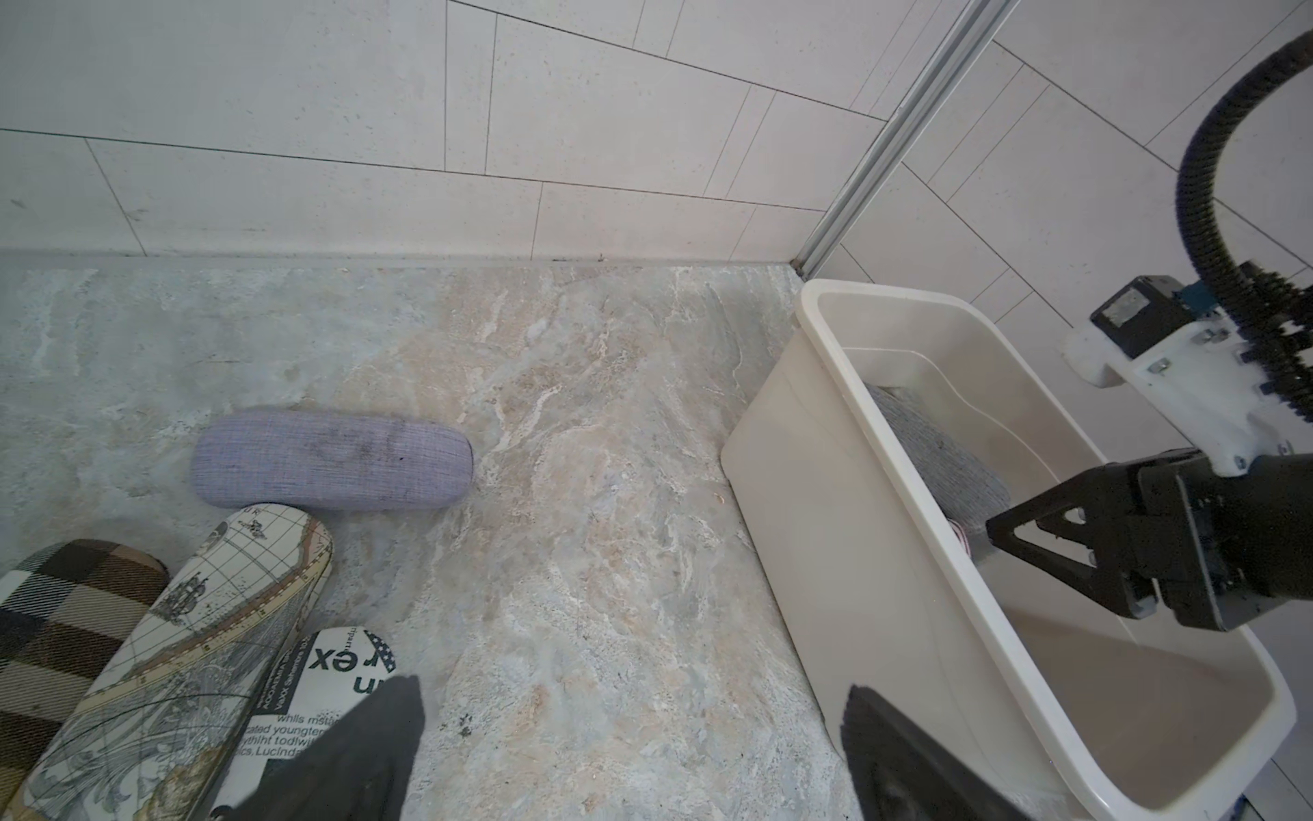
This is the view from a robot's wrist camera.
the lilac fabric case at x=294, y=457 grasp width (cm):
5.9
